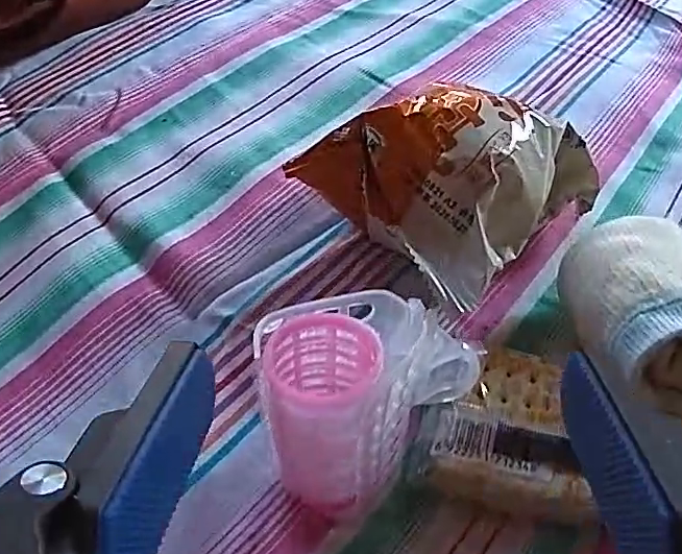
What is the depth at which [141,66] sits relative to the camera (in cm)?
29.5

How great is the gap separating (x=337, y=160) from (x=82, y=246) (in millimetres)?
102

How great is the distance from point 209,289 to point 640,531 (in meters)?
0.173

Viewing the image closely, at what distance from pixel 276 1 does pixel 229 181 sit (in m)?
0.145

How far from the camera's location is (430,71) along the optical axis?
1.021 ft

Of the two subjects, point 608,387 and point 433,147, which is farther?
point 433,147

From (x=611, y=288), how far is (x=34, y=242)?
0.672 feet

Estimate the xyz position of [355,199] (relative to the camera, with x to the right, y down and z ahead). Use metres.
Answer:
(0.005, -0.027, 0.224)

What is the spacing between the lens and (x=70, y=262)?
22.5cm

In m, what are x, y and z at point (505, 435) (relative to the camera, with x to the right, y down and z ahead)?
(0.046, 0.047, 0.177)

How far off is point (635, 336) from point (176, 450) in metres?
0.125

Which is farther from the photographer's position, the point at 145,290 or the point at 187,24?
the point at 187,24

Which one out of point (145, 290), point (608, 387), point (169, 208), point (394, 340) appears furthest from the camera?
point (169, 208)

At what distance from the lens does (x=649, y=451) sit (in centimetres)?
8.3

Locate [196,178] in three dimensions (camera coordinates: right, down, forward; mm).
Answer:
(-60, -39, 257)

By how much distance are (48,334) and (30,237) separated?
0.149 feet

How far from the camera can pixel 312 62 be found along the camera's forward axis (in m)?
0.307

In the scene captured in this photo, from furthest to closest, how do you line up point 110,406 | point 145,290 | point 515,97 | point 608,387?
point 515,97 > point 145,290 > point 110,406 > point 608,387

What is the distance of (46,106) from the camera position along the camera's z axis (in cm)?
27.4

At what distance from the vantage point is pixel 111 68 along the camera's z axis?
0.293m

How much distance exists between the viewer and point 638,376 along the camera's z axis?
0.164 meters

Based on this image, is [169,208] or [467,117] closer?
[467,117]

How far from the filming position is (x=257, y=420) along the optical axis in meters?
0.197
